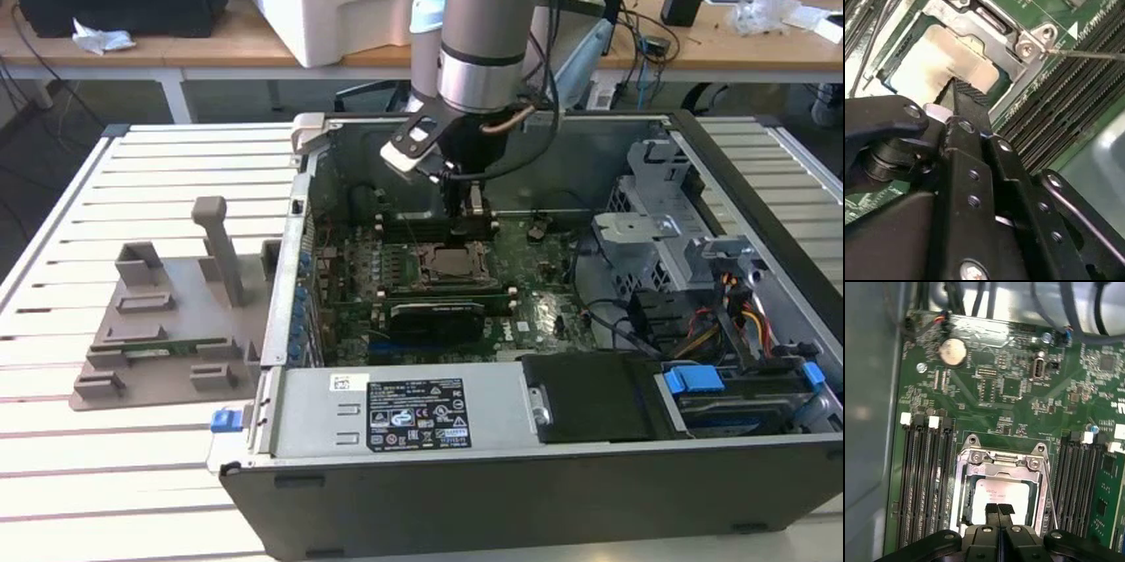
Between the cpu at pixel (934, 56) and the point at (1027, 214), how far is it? 10.2 centimeters
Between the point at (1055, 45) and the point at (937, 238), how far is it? 13.7 centimeters
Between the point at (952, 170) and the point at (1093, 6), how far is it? 12.7 centimeters
